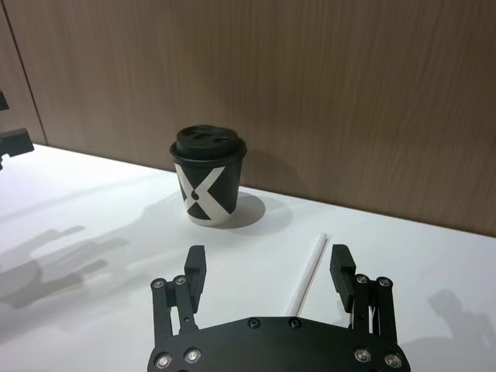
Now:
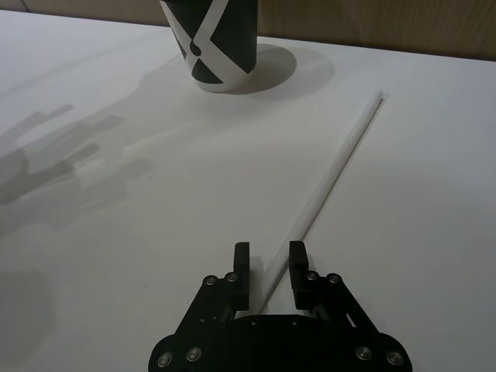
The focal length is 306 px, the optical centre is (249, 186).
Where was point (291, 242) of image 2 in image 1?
hidden
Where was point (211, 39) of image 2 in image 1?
[208, 190]
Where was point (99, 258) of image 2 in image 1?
[104, 358]
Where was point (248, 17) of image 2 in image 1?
[234, 178]
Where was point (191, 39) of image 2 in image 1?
[193, 189]
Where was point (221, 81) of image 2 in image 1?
[209, 218]
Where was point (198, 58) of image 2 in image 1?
[196, 201]
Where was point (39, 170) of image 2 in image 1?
[51, 279]
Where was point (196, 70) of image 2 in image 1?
[192, 209]
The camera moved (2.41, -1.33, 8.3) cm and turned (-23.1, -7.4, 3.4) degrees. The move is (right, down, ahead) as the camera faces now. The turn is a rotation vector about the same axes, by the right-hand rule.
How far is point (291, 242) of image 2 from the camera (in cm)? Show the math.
Same point in image 1: hidden, so can't triangulate
Depth ~ 17.5 cm
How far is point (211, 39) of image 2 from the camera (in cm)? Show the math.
Same point in image 1: (208, 190)
Lens distortion: small
With the camera's turn undone = (208, 190) rotated by (23.1, 7.4, -3.4) degrees = (243, 62)
Disparity in x = 243 - 211 = 32 px
Pixels from centre = 243 - 249 = -6 px
Depth = (focal length * move right - pixels from centre * move ahead) / disparity = (306 * 2.41 - (-6) * 8.3) / 32 = (737.46 - (-49.8)) / 32 = 787.26 / 32 = 24.6 cm
